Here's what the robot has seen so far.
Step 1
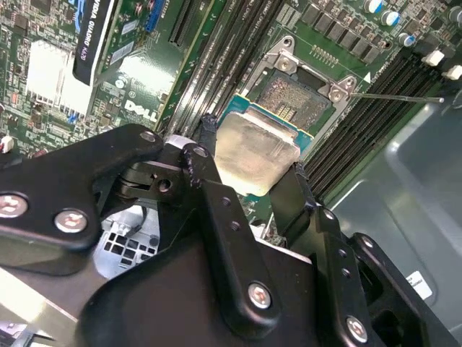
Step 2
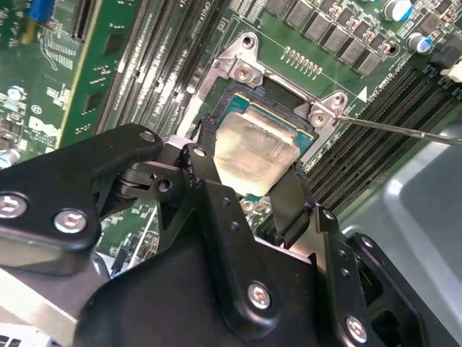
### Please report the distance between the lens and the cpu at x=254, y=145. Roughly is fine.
From the viewpoint of this photo, the cpu at x=254, y=145 is 14 cm away.

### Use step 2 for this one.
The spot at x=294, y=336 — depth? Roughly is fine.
Seen from the camera, the spot at x=294, y=336 lies at a depth of 6 cm.

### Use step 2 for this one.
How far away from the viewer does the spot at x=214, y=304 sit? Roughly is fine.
The spot at x=214, y=304 has a depth from the camera of 6 cm.

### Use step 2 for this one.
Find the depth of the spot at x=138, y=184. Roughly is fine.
The estimated depth of the spot at x=138, y=184 from the camera is 10 cm.

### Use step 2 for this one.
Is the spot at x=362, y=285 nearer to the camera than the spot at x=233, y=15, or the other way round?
Of the spot at x=362, y=285 and the spot at x=233, y=15, the one nearer the lens is the spot at x=362, y=285.

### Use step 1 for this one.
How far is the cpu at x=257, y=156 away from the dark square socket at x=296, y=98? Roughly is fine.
The cpu at x=257, y=156 and the dark square socket at x=296, y=98 are 9 cm apart.

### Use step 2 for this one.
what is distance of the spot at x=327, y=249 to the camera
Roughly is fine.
Measured from the camera, the spot at x=327, y=249 is 9 cm away.

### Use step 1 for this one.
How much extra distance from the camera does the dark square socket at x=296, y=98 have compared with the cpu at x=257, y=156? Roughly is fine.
Compared with the cpu at x=257, y=156, the dark square socket at x=296, y=98 is farther from the lens by 7 cm.

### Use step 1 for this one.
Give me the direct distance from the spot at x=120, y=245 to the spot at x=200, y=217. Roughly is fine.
Measured in 3D, the distance from the spot at x=120, y=245 to the spot at x=200, y=217 is 26 cm.

